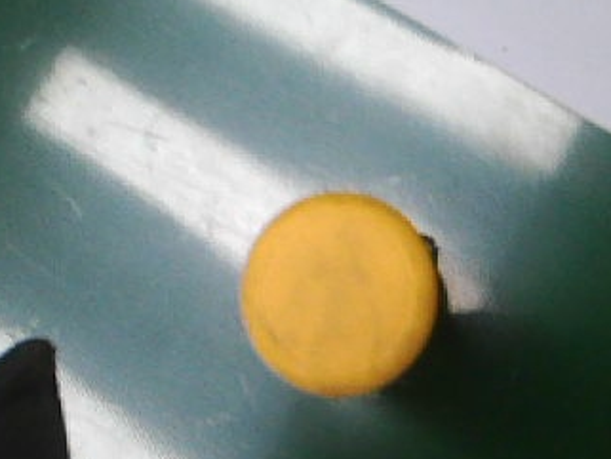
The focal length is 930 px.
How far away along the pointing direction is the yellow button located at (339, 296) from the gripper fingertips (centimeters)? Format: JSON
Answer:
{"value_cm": 4.2}
